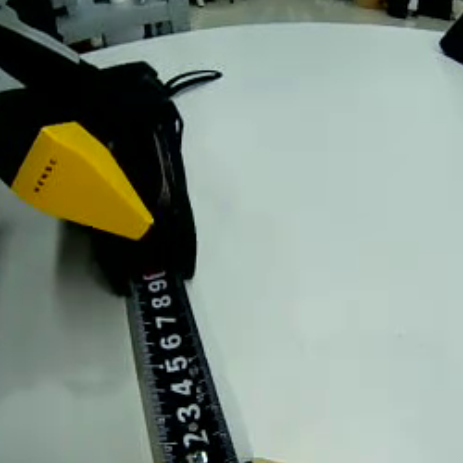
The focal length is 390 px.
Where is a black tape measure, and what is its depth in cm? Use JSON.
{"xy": [191, 445], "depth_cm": 11.6}
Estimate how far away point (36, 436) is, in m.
0.137
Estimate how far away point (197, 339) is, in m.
0.143
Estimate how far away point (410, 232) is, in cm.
18.9
